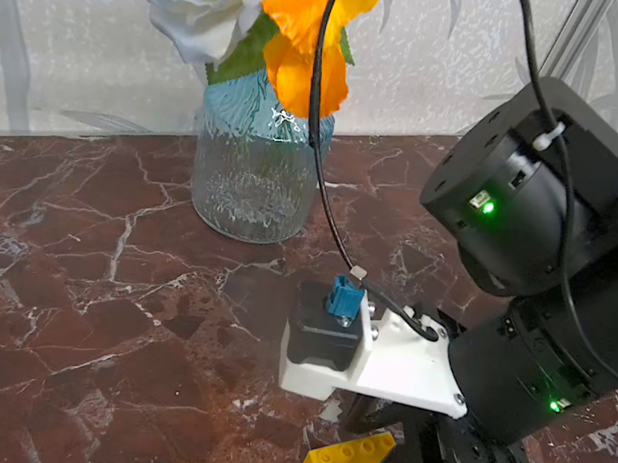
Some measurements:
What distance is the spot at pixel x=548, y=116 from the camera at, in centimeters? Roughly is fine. Around 19 cm.
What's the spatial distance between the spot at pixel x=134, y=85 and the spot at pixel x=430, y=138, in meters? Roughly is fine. The distance is about 0.44 m.
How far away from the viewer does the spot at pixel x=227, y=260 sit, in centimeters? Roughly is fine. Approximately 45 cm.
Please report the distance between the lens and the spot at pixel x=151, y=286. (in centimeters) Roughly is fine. Around 40 cm.
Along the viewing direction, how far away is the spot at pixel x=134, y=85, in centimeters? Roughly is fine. Somewhere near 57 cm.
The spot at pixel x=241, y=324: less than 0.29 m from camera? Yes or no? no
